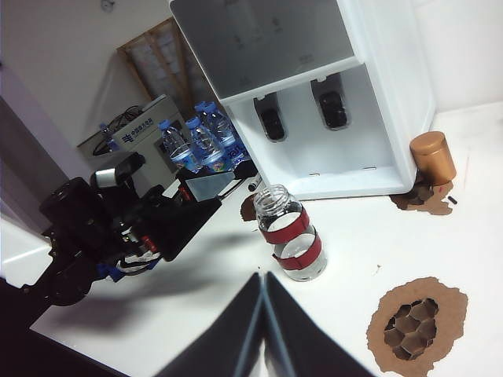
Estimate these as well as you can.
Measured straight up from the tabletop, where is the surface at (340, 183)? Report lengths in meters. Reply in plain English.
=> Its height is 0.018 m.
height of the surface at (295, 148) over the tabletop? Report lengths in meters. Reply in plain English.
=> Its height is 0.086 m.
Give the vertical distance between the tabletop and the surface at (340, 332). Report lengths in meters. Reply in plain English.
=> It's 0.000 m up.
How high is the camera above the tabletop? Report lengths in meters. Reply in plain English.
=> It's 0.337 m up.
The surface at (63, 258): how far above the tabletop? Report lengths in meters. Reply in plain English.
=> Its height is 0.181 m.
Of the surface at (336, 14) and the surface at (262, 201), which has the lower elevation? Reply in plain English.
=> It's the surface at (262, 201).
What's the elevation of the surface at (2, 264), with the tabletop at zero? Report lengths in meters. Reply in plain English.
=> Its height is 0.211 m.
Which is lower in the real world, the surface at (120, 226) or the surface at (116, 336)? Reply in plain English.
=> The surface at (116, 336) is lower.
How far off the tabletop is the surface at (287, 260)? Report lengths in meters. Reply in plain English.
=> It's 0.046 m up.
